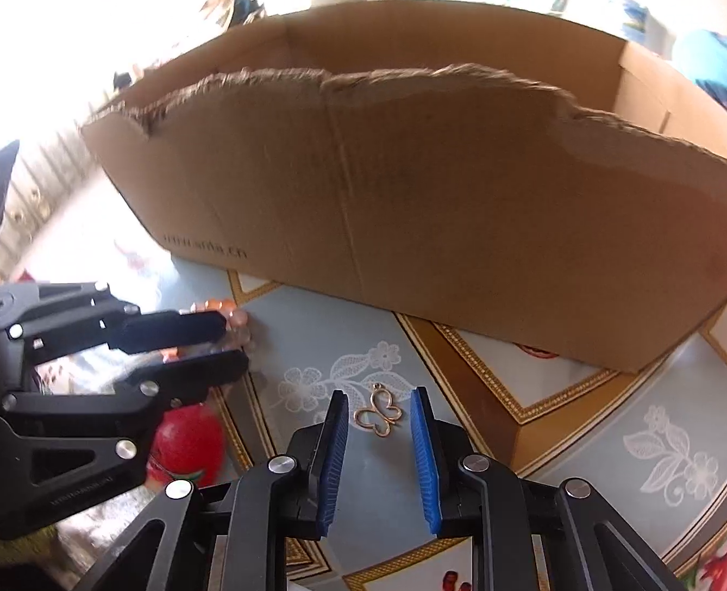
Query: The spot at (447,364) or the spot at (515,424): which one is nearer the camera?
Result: The spot at (515,424).
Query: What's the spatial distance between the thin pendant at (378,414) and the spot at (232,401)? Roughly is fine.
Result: 10 cm.
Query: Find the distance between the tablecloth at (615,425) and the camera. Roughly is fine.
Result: 15 cm.
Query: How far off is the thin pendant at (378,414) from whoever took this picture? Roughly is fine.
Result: 19 cm.
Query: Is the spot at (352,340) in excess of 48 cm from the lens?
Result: Nope.
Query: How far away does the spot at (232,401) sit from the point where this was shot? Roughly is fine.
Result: 21 cm.
